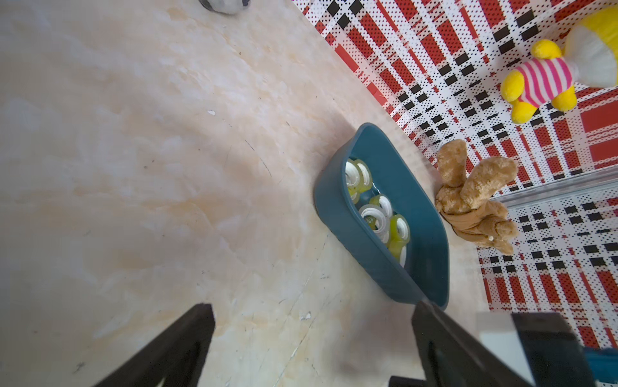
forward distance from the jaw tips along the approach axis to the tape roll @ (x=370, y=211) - 20.6 centimeters.
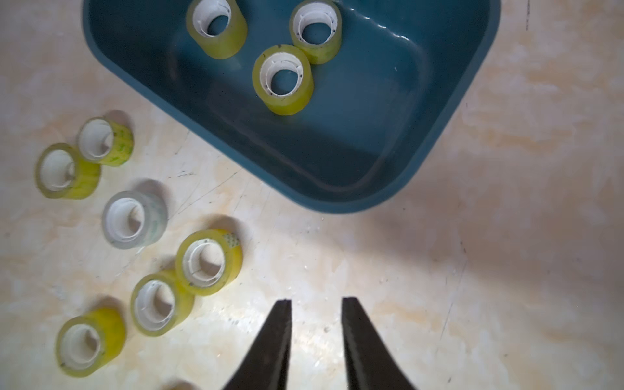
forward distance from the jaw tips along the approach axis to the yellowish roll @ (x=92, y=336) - 5.8 centimeters.
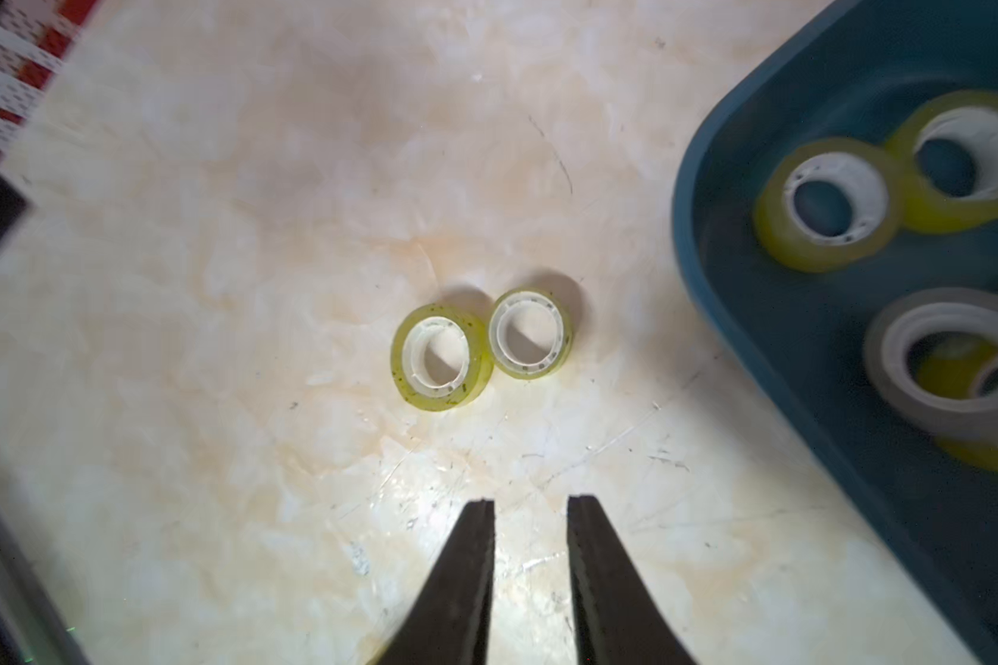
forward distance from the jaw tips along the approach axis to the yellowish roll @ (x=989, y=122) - 10.7 centimeters.
